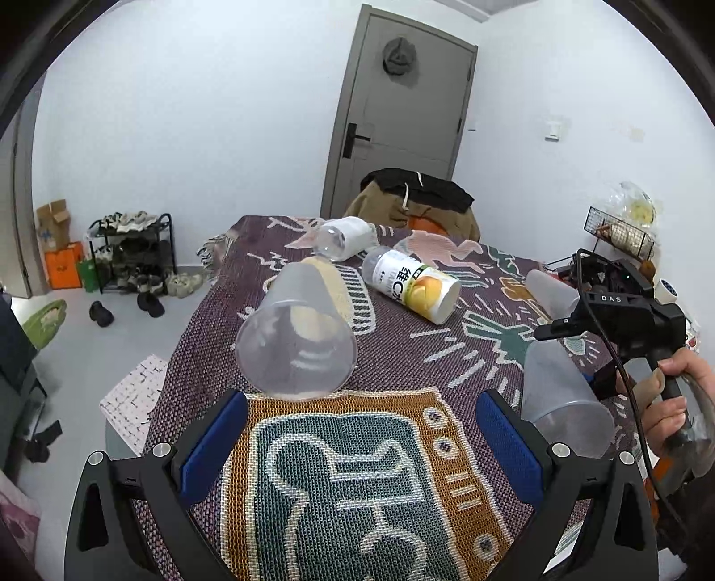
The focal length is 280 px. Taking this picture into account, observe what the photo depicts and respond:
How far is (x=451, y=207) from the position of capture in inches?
43.88

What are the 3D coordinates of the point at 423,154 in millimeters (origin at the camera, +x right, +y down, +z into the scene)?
(439, -1077, 1647)

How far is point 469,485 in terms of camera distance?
16.2cm

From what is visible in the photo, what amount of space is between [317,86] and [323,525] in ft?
6.15

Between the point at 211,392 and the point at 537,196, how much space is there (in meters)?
1.47

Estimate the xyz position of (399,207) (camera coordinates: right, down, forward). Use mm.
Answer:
(169, -442, 1118)

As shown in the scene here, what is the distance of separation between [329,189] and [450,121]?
1008 mm

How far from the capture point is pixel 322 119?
138.4 centimetres

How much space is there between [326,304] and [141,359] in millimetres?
1362

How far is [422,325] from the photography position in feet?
1.12

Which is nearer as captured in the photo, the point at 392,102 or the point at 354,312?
the point at 354,312

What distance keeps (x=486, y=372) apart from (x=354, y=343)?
176mm

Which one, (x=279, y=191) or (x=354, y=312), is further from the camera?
(x=279, y=191)

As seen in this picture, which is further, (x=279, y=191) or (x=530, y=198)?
(x=279, y=191)

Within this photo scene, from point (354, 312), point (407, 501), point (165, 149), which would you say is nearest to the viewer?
point (407, 501)

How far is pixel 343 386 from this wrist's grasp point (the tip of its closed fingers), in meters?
0.10

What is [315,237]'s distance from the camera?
443mm

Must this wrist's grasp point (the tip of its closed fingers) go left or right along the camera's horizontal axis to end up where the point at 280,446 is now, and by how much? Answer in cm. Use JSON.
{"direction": "left", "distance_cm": 5.4}

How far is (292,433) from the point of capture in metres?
0.18

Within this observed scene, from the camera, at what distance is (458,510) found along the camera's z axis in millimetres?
144

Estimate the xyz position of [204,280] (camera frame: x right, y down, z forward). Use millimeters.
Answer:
(-1082, -206, 1693)

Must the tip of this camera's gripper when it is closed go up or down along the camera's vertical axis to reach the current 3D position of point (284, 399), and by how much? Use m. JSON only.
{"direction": "down", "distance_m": 0.036}

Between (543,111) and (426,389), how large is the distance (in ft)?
5.04

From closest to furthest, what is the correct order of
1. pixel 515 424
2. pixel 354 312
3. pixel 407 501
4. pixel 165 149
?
pixel 515 424, pixel 407 501, pixel 354 312, pixel 165 149

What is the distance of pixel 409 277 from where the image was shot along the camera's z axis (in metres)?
0.34

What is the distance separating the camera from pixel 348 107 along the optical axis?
1362 mm

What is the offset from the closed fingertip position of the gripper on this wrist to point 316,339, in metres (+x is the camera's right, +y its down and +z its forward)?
(-0.030, -0.014, 0.062)
